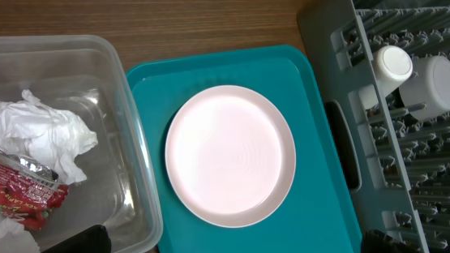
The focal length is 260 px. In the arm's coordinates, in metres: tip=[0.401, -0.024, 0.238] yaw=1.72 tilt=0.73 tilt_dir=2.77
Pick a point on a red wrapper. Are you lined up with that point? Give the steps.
Red wrapper: pixel (20, 195)
Going straight down, the gripper lands at: (166, 210)
Error right in the picture ~ -0.119 m
Error up in the picture ~ 0.012 m
Picture right, in the arm's axes = (cos(yaw), sin(yaw)) = (cos(1.72), sin(1.72)) = (-0.149, 0.989)
Picture up, in the arm's axes = (-sin(yaw), cos(yaw)) = (-0.989, -0.149)
Move = error right * picture right + error up * picture up = -0.119 * (-0.149, 0.989) + 0.012 * (-0.989, -0.149) = (0.006, -0.119) m
Target = tip + move = (0.401, -0.024) + (0.006, -0.119) = (0.407, -0.143) m
Length of the move = sqrt(0.006**2 + (-0.119)**2) = 0.119 m
Lined up (within 0.02 m)? 0.119 >= 0.02, so no
